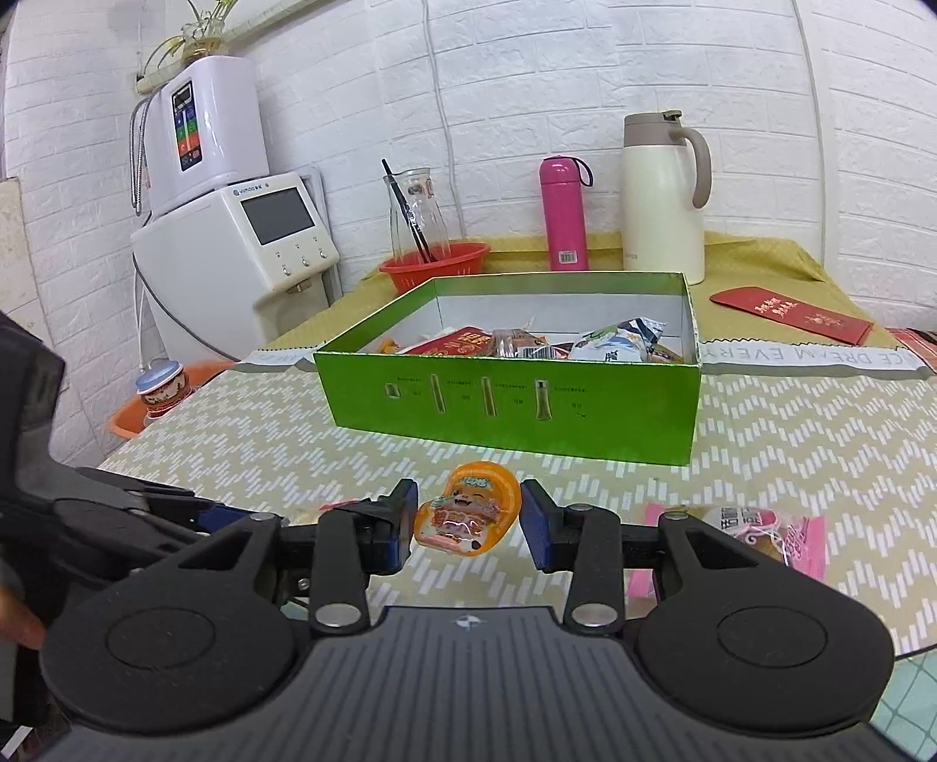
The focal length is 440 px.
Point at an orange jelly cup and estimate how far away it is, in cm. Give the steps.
Pixel: (468, 513)
Endpoints: (436, 549), (508, 470)
Apparent size = √((508 - 436)² + (549 - 470)²) = 107 px
True size ≈ 3.5 cm
Distance from the camera = focal length · true size / apparent size = 440 · 3.5 / 107 = 14.4 cm
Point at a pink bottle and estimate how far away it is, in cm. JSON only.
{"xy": [564, 214], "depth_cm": 63.0}
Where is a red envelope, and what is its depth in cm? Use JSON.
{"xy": [790, 313], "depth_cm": 42.0}
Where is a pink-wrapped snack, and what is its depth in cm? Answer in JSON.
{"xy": [761, 530], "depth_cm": 14.4}
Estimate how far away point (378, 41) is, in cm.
63.6
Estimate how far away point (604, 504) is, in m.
0.232
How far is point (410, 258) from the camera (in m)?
0.670
